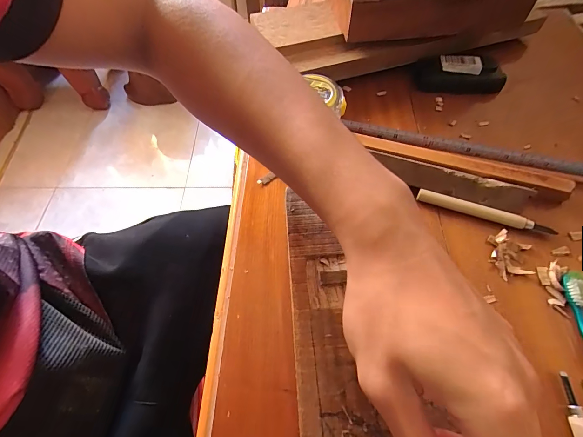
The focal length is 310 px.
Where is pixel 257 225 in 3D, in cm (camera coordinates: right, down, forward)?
(-3.4, 0.7, 30.0)

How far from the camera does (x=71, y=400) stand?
0.932ft

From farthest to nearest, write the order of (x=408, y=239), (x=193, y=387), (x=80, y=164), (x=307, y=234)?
(x=80, y=164)
(x=193, y=387)
(x=307, y=234)
(x=408, y=239)

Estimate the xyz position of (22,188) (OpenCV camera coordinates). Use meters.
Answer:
(-1.057, -0.118, 1.208)

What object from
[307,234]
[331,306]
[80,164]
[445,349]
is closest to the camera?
[445,349]

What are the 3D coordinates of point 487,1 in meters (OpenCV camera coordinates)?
(0.221, -0.245, 0.346)

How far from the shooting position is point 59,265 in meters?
0.359

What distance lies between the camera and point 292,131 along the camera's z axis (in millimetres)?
173

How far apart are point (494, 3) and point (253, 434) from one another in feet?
1.617

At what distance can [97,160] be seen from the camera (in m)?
1.349

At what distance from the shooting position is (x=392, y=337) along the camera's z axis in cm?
13.5

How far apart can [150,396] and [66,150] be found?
1514 mm

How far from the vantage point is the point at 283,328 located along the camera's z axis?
0.255m

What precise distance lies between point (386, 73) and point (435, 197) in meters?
0.195

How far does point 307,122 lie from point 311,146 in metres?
0.016

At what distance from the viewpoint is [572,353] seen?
0.243m

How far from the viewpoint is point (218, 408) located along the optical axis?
22.5 cm

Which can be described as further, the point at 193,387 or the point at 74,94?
the point at 74,94

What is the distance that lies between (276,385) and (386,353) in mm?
130

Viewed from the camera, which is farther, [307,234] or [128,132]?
[128,132]

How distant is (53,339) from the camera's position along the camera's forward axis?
0.950 feet

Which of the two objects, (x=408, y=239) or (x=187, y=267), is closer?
(x=408, y=239)

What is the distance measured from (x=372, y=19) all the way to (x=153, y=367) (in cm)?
47.1
